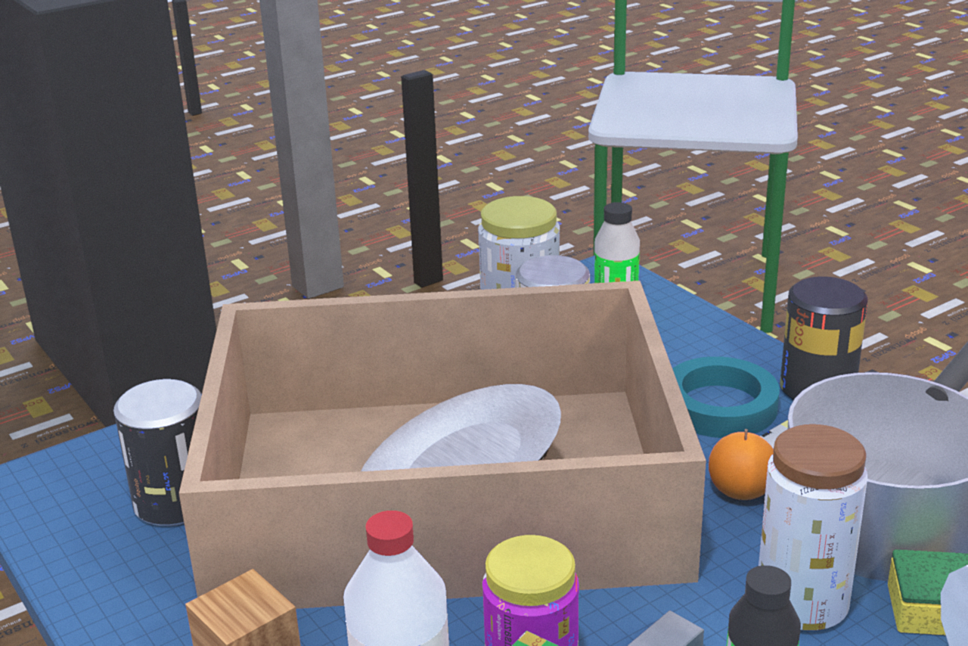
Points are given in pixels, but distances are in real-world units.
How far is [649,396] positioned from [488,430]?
146mm

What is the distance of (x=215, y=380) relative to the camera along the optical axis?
1.124 metres

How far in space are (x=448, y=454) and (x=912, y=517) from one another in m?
0.392

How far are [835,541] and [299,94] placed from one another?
2167 millimetres

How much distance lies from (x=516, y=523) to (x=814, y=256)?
7.888 feet

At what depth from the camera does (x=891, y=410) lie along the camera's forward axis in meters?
1.161

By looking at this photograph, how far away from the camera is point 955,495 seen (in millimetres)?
1012

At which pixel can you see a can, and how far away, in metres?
(821, 332), 1.232 metres

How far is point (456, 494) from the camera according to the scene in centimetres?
100.0

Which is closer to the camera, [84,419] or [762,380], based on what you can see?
[762,380]

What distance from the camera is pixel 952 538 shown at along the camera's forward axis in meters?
1.037

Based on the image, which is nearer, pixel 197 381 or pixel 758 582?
pixel 758 582

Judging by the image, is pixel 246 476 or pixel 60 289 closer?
pixel 246 476

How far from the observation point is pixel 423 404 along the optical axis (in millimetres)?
1297

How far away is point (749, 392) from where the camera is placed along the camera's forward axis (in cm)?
129.8

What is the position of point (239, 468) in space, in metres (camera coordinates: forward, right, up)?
(1.198, -0.224, -0.133)

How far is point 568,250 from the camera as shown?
131.20 inches

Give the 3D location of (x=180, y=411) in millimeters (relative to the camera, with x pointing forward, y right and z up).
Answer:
(1101, -256, -74)
